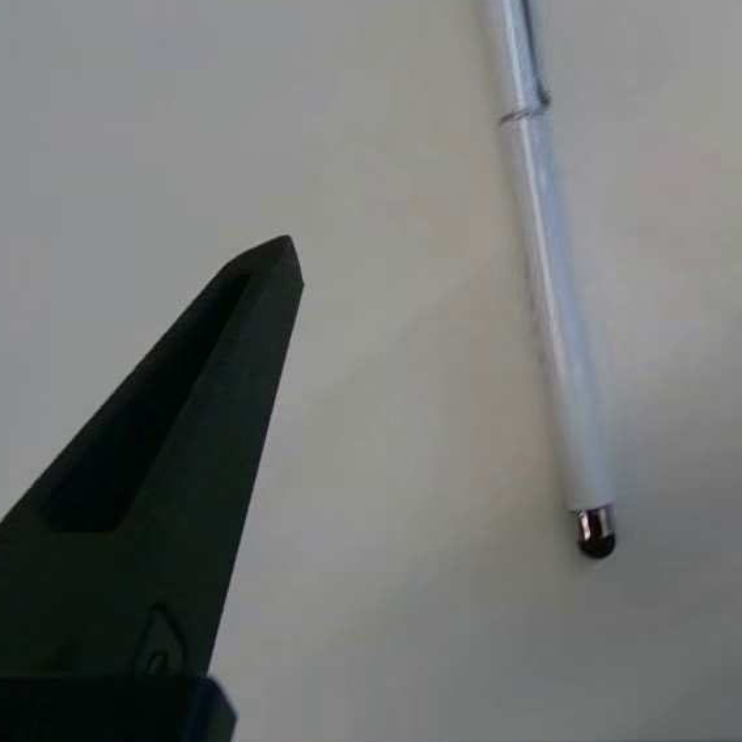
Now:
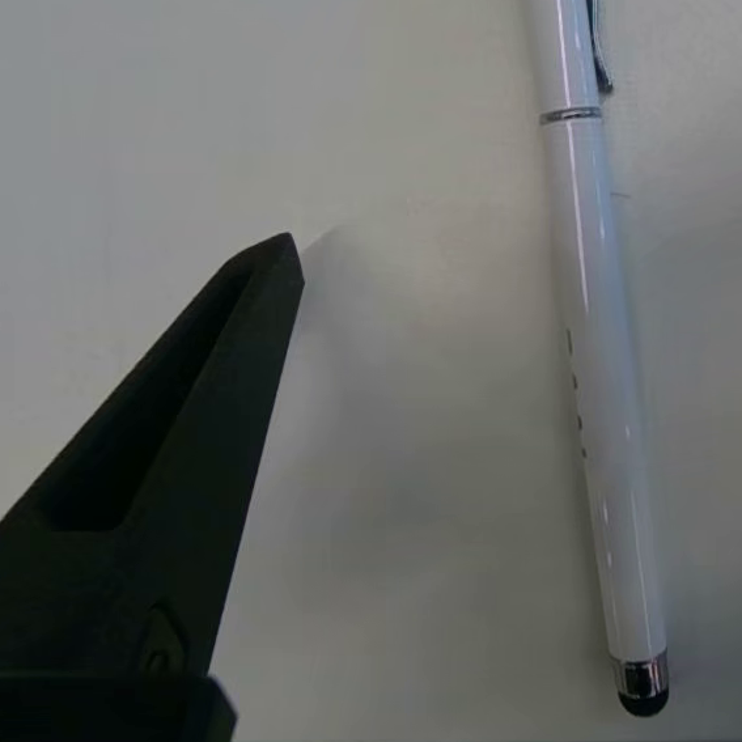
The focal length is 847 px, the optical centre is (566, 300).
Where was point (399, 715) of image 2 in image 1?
[396, 588]
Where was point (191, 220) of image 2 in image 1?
[246, 226]
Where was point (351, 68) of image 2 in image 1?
[355, 118]
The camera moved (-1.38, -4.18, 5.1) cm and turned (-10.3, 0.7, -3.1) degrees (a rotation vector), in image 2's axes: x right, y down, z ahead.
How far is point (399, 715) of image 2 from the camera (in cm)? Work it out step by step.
Match in image 1: (396, 588)
Lens distortion: small
Without the rotation = (396, 588) rotated by (10.3, -0.7, 3.1) degrees = (382, 418)
Shift in y = 418 - 715 = -297 px
Pixels from centre = 418 - 300 = 118 px
Depth = (focal length * move down - pixels from centre * move ahead) / shift = (847 * (-4.18) - 118 * 5.1) / (-297) = (-3540.46 - 601.8) / (-297) = -4142.26 / (-297) = 13.9 cm
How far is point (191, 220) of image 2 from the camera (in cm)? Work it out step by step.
Match in image 1: (246, 226)
Lens distortion: small
Without the rotation = (246, 226) rotated by (10.3, -0.7, 3.1) degrees = (232, 49)
Shift in y = 49 - 220 = -171 px
Pixels from centre = 49 - 300 = -251 px
Depth = (focal length * move down - pixels from centre * move ahead) / shift = (847 * (-4.18) - (-251) * 5.1) / (-171) = (-3540.46 - (-1280.1)) / (-171) = -2260.36 / (-171) = 13.2 cm
